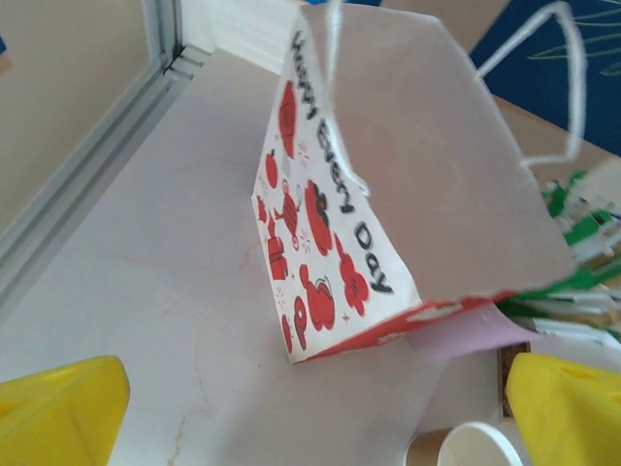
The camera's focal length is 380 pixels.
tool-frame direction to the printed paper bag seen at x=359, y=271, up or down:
down
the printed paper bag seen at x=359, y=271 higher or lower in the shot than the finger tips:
higher
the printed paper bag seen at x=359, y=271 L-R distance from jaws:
right: 26 mm
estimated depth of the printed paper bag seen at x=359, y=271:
229 mm
